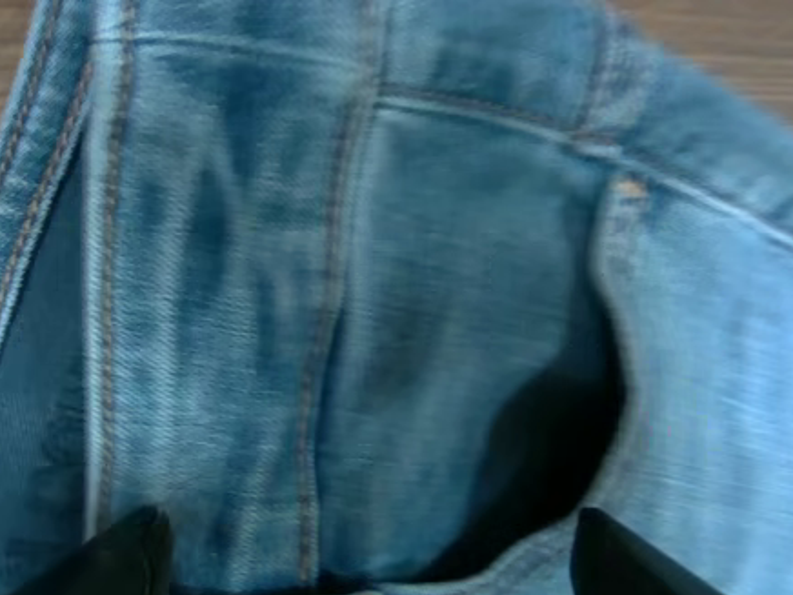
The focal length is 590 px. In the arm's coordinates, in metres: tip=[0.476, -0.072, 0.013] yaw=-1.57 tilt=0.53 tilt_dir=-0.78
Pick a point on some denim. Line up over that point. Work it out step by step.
Denim: at (415, 282)
Where the gripper would land: (318, 482)
Gap right in the image ≈ 0.023 m
Gap up in the image ≈ 0.041 m
Image right, in the arm's axes = (cos(yaw), sin(yaw)) = (cos(-1.57), sin(-1.57)) = (0.001, -1.000)
Image up, in the arm's axes = (-sin(yaw), cos(yaw)) = (1.000, 0.001)
Move = gap right · image right + gap up · image up = 0.023 · (0.001, -1.000) + 0.041 · (1.000, 0.001) = (0.041, -0.023) m
Goal = tip + move = (0.476, -0.072) + (0.041, -0.023) = (0.517, -0.095) m
Length of the move = √(0.041² + (-0.023)²) = 0.047 m
Lined up to begin with (within 0.02 m)? 0.047 ≥ 0.02, so no
